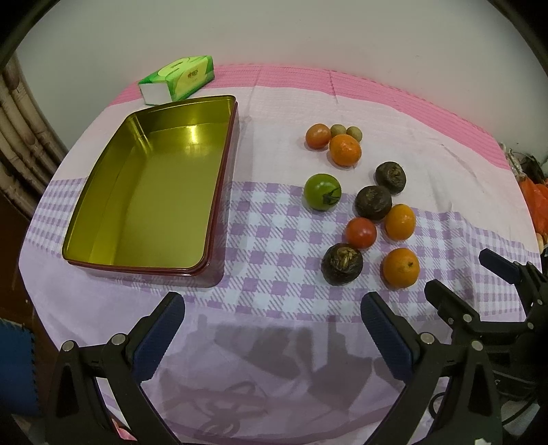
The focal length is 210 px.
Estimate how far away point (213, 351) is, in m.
0.155
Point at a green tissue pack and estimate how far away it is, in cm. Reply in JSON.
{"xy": [178, 79], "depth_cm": 28.0}
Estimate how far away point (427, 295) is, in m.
0.124
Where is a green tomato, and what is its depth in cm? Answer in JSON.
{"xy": [322, 192], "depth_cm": 19.4}
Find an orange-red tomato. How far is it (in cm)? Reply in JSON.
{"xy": [318, 136], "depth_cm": 24.1}
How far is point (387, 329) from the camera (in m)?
0.075
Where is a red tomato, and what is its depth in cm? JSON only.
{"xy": [360, 233], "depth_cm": 18.0}
